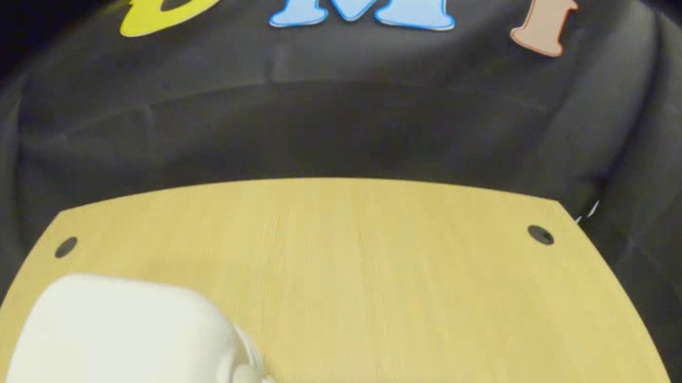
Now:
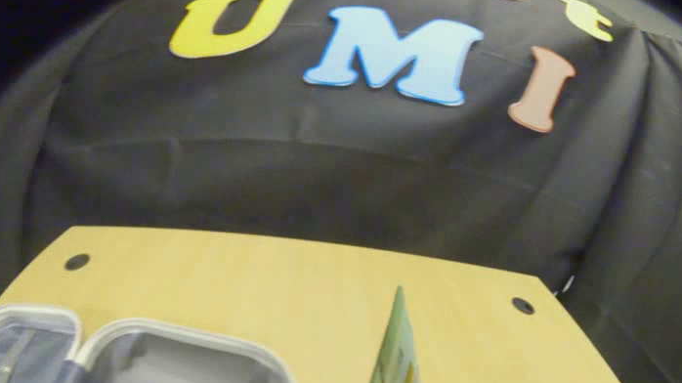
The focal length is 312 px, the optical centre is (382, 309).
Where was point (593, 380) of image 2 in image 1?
[613, 322]
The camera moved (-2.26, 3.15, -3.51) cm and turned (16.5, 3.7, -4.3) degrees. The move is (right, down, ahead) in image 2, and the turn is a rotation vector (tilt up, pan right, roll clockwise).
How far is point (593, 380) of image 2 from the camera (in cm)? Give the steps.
Same point in image 1: (613, 322)
Lens distortion: too large to triangulate
Depth ≈ 46.0 cm
